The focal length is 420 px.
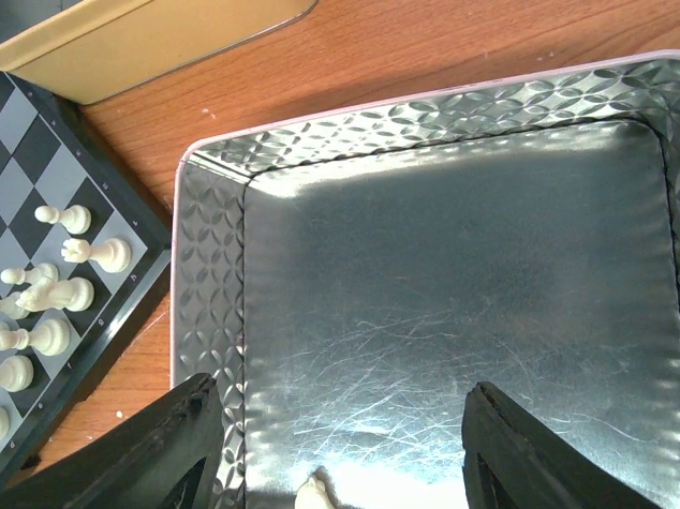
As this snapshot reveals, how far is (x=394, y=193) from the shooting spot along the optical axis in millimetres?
178

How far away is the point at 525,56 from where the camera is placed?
6.52 inches

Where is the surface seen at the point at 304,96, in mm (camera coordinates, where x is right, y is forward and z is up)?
(-17, 202, 76)

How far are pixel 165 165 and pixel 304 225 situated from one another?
0.316ft

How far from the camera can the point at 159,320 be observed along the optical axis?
22.4 centimetres

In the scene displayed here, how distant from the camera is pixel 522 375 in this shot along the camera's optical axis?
6.02 inches

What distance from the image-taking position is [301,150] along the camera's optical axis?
17.7 centimetres

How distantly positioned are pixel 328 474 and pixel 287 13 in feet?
0.701

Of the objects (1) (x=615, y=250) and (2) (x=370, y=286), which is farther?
(2) (x=370, y=286)

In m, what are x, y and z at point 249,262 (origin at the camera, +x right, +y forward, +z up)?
(-0.043, 0.201, -0.004)

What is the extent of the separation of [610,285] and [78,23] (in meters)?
0.249

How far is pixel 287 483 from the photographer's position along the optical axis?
0.184 m

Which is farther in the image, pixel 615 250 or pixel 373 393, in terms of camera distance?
pixel 373 393

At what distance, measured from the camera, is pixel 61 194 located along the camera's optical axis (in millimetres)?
238

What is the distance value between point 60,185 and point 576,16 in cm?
26.9

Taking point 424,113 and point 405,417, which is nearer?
point 424,113

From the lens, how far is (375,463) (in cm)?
17.1
